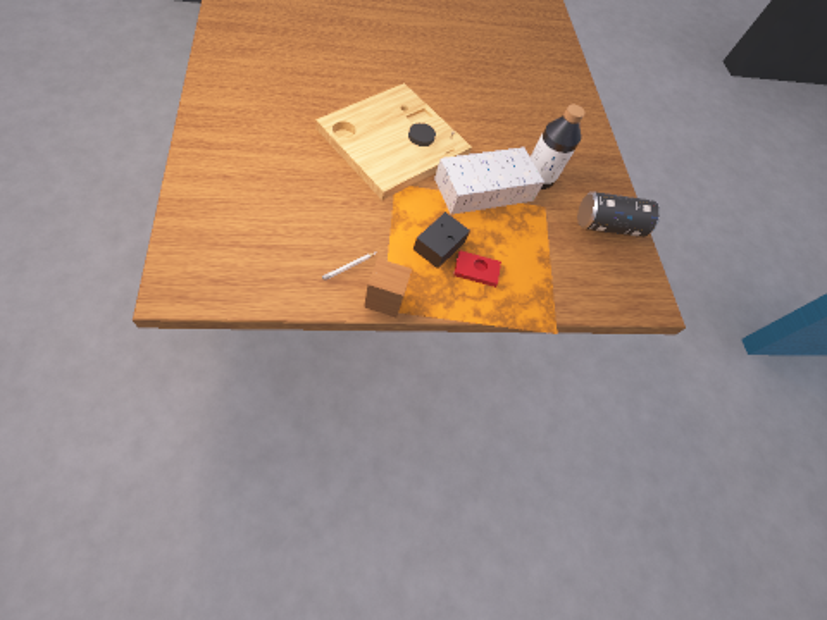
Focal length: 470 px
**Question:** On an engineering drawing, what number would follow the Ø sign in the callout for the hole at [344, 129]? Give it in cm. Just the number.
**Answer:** 4

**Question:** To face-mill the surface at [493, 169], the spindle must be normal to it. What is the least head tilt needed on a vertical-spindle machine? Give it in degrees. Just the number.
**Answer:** 0

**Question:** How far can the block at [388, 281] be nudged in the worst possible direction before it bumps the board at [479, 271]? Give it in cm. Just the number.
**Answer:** 9

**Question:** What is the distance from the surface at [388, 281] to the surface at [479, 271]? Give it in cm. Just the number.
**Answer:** 18

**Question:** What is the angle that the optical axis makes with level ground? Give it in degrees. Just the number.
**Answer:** 59

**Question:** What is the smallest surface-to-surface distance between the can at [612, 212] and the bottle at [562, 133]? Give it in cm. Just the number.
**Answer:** 7

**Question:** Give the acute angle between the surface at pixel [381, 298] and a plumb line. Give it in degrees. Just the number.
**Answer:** 1

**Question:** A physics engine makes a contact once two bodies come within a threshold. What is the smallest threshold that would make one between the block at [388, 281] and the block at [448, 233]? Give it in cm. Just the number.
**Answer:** 7

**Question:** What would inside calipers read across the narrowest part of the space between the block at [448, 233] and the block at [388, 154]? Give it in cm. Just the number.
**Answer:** 10

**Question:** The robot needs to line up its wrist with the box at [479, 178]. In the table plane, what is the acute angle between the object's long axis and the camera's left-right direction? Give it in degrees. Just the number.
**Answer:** 19

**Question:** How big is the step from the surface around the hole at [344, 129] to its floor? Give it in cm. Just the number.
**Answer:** 2

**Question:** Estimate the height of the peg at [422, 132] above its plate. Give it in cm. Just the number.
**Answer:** 1

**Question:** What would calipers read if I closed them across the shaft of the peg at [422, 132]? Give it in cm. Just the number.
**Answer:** 5

